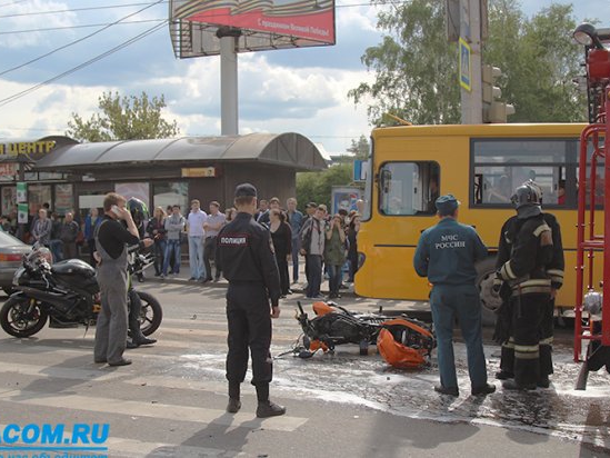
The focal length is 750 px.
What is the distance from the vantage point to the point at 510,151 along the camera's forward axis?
10.6m

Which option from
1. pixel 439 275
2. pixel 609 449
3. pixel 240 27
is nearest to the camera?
pixel 609 449

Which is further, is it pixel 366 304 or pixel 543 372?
pixel 366 304

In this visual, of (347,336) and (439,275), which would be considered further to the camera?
(347,336)

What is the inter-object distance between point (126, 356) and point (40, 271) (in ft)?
6.47

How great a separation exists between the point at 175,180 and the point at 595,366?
60.9ft

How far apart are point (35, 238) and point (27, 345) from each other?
38.3 ft

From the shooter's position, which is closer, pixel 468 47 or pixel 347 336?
pixel 347 336

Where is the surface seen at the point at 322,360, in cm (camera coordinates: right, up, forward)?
(20, -146, 828)

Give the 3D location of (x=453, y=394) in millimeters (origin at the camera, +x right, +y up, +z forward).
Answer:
(1336, -1480, 6698)

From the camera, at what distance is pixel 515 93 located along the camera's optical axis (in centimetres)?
4018

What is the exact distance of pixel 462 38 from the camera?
14.4 meters

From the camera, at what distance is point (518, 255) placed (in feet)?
21.6

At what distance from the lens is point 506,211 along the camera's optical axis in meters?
10.6

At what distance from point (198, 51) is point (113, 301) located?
3134 centimetres

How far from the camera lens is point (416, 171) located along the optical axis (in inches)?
428

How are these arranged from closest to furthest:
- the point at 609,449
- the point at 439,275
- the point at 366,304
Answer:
the point at 609,449, the point at 439,275, the point at 366,304

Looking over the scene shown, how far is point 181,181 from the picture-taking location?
75.3 ft

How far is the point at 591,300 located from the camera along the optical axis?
5.41 metres

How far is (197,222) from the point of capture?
17635 millimetres

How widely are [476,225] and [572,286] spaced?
5.12ft

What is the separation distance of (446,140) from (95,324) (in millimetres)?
5474

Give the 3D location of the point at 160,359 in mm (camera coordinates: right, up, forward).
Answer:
(-1639, -1482, 8465)
